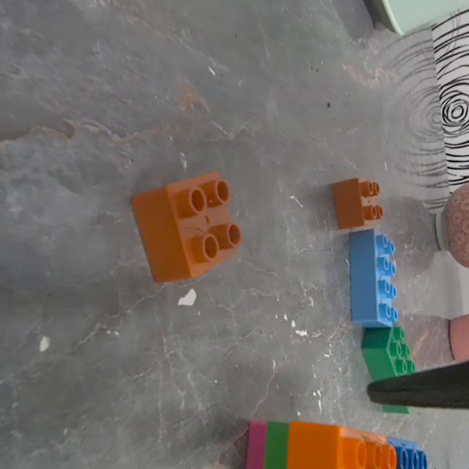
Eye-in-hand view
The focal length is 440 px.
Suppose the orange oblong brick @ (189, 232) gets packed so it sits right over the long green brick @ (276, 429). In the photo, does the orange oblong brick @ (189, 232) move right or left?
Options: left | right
right
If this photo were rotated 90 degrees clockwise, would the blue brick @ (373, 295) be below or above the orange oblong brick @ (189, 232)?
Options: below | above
below
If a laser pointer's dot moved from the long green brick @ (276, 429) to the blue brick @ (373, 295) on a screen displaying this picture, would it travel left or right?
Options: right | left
right
